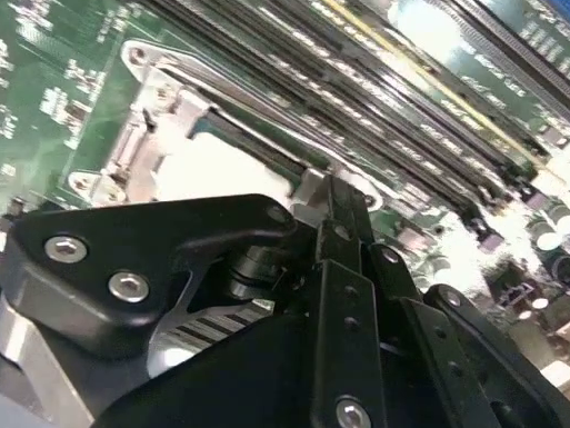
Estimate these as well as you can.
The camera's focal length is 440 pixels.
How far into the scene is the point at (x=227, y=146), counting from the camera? 6.0 in
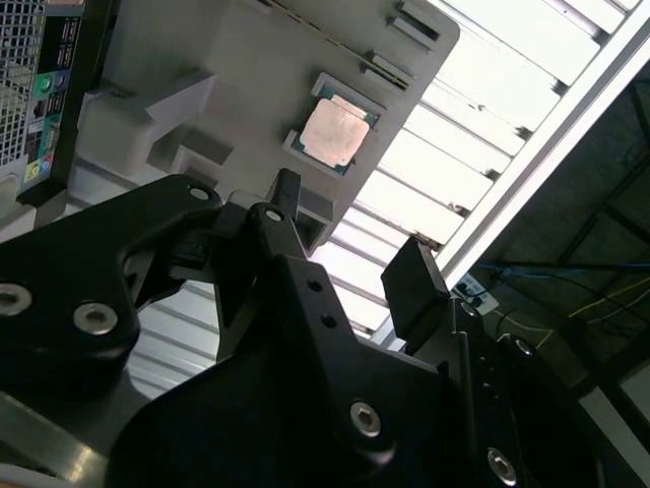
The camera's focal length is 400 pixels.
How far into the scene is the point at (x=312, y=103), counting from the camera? 12.0 in
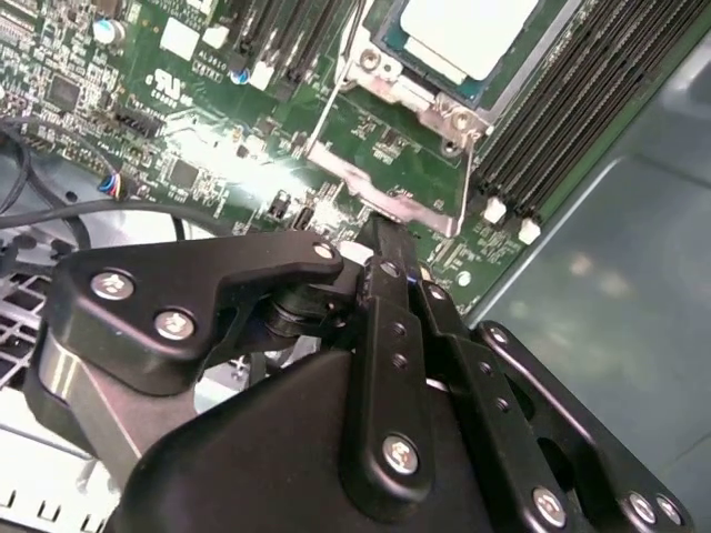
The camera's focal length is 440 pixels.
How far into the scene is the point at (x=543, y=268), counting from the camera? 8.2 in
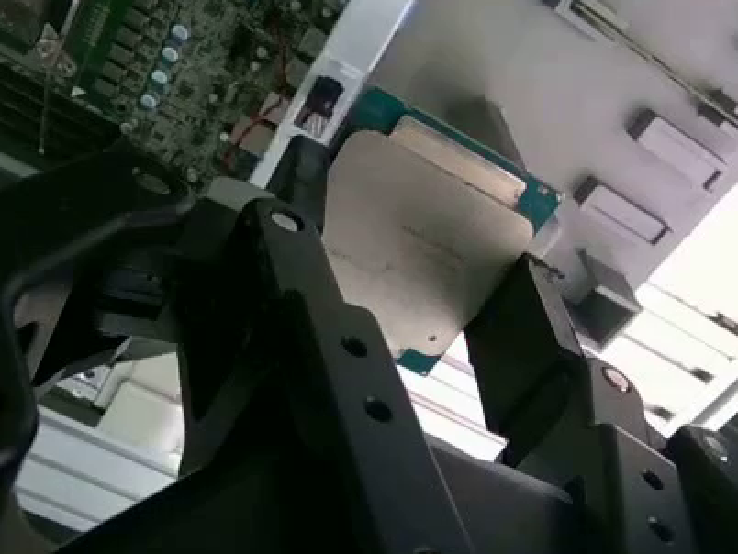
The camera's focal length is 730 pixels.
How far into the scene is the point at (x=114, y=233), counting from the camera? 3.6 in
